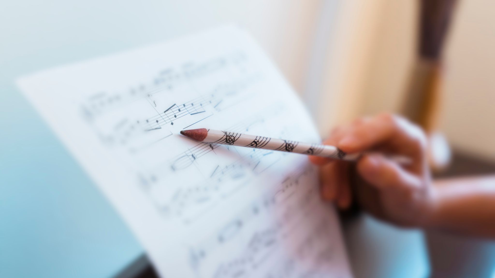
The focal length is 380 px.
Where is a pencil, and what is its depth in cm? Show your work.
Pixel: (273, 144)
Edges: (180, 132), (408, 162)
Span in pixels = √((408 - 180)² + (162 - 132)²) = 230 px
Physical span ≈ 15.5 cm
Depth = focal length · physical span / span in pixels = 380 · 15.5 / 230 = 25.6 cm
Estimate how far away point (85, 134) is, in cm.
25.2
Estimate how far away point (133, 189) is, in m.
0.25
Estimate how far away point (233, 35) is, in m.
0.34
